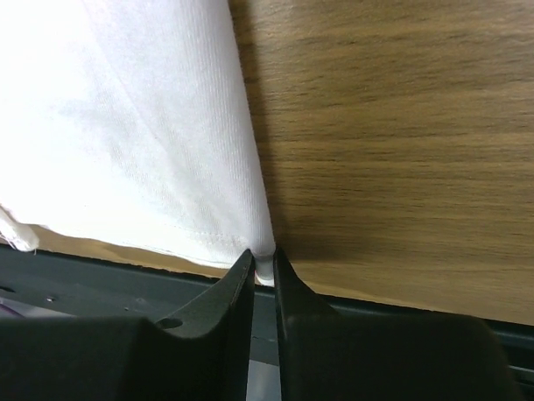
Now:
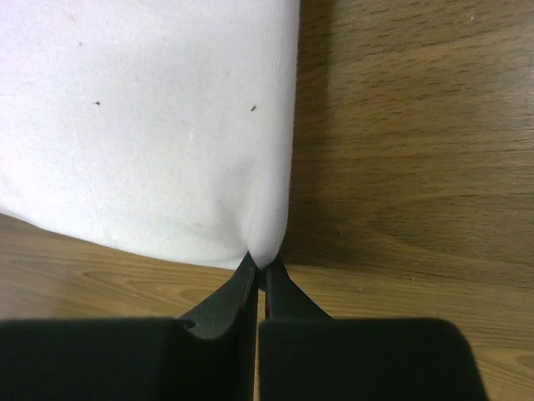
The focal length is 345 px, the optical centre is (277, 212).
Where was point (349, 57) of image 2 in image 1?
moved
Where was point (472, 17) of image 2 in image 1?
moved
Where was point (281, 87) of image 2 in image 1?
moved
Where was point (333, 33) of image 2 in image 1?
moved
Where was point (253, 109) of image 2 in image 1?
moved
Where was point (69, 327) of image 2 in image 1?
on the gripper
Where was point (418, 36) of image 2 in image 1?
moved
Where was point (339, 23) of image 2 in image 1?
moved
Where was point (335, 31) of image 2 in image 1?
moved
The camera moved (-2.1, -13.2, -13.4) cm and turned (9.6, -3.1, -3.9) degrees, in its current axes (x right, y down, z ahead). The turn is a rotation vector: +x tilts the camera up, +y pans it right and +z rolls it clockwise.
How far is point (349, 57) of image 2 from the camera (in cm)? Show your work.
In image 1: it moved, so can't triangulate
Estimated depth: about 8.9 cm
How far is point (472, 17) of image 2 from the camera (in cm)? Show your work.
In image 1: it moved, so can't triangulate
Estimated depth: about 7.5 cm
